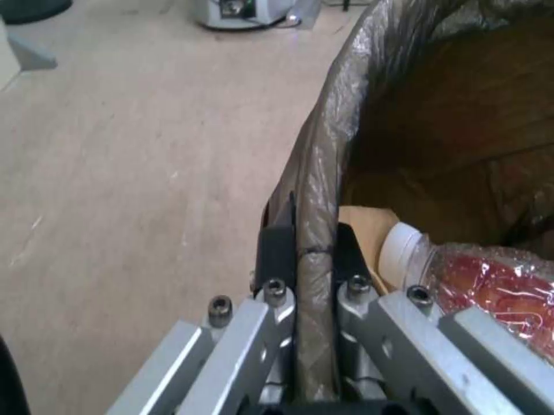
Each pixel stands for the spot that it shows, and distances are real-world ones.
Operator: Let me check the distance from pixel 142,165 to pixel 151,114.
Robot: 215 millimeters
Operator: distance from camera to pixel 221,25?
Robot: 1368 millimeters
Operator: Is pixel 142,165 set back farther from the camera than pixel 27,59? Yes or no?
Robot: No
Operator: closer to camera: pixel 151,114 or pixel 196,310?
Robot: Pixel 196,310
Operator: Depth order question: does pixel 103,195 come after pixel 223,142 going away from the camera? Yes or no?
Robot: No
